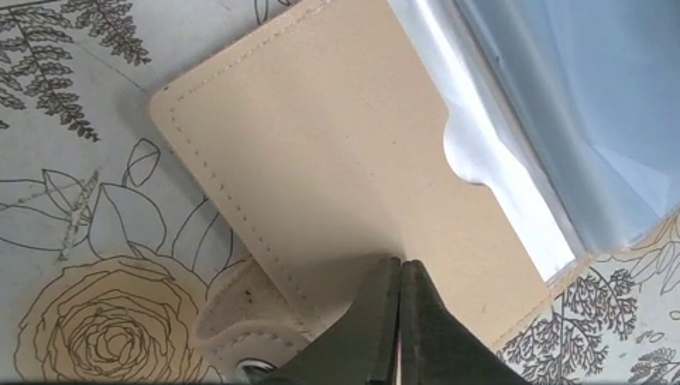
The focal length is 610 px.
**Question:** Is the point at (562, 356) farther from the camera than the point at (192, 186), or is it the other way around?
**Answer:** the point at (562, 356)

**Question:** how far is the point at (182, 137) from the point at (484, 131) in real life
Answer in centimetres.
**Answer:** 7.4 centimetres

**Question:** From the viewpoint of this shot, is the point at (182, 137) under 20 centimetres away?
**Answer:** yes

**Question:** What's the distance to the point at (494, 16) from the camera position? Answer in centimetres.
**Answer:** 14.9 centimetres

